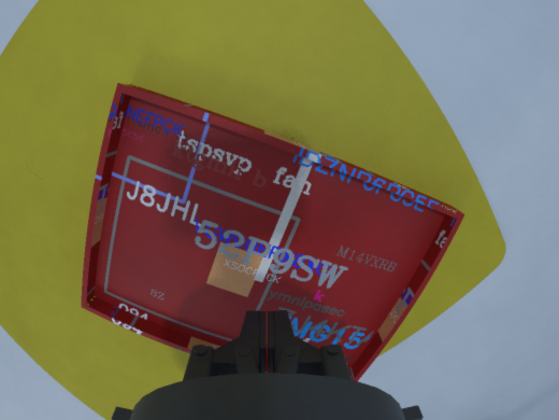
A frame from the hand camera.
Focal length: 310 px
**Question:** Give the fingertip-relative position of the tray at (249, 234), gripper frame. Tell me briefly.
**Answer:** It needs 0.8cm left, 2.6cm up and 3.8cm forward.

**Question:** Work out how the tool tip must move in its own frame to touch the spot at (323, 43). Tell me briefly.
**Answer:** 2.6cm right, 11.8cm up and 4.3cm forward, relative to the hand.

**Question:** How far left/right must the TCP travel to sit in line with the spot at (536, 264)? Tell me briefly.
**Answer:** Roughly 20.0cm right.

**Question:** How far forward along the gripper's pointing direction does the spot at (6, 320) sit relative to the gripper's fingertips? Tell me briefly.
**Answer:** 4.2cm or so.

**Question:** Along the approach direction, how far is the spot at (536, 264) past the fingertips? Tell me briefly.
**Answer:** 3.7cm forward.

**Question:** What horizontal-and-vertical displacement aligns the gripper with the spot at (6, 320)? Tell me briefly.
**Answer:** Jog 22.6cm left and 7.6cm down.

